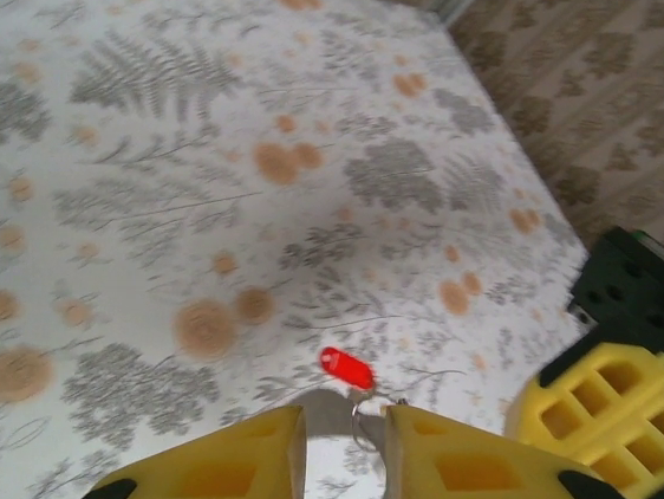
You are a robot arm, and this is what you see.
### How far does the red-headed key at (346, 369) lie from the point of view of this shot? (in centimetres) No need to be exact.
35 cm

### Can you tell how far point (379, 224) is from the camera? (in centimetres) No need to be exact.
46 cm

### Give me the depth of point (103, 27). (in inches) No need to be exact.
15 in

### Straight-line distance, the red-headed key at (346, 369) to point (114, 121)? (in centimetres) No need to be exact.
26 cm

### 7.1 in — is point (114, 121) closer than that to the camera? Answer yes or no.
no

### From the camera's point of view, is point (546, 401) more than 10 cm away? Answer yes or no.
yes

